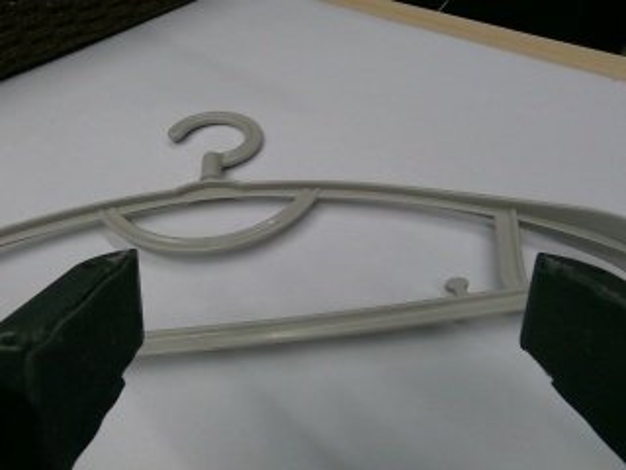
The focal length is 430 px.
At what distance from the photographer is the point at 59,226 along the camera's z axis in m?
0.23

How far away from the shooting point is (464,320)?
194mm

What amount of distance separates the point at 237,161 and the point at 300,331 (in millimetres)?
131

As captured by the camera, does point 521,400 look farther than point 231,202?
No

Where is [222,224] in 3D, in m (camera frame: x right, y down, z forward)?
(-0.051, -0.006, 0.236)

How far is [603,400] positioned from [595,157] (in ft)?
0.80

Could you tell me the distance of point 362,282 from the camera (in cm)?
20.9

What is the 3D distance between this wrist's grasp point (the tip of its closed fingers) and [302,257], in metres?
0.11

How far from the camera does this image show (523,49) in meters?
0.42

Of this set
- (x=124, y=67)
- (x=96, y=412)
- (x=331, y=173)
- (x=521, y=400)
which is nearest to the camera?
(x=96, y=412)

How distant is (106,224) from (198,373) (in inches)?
4.06

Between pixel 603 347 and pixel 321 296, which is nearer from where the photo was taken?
pixel 603 347

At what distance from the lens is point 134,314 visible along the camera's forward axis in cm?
8.0

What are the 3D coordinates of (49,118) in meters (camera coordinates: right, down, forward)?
(-0.203, -0.090, 0.315)

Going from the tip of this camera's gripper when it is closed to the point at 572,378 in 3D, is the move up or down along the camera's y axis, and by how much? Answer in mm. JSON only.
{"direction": "down", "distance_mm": 20}

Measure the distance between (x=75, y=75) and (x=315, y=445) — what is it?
0.36 m

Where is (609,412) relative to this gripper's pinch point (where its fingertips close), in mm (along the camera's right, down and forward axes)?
(47, 23, -39)

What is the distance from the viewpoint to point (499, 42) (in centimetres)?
43.1

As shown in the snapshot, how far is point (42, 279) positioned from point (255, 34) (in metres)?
0.30

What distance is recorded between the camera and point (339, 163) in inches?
10.65

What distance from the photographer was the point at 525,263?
21.4 cm

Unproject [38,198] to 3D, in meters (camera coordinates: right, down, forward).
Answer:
(-0.172, -0.023, 0.255)

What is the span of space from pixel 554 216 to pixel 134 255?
0.21 meters

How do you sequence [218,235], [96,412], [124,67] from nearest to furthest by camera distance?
1. [96,412]
2. [218,235]
3. [124,67]

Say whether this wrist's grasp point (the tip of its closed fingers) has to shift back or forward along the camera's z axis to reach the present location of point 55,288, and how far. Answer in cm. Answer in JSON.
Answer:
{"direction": "back", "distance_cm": 4.4}

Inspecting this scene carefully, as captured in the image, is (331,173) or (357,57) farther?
(357,57)

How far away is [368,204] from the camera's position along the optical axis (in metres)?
0.24
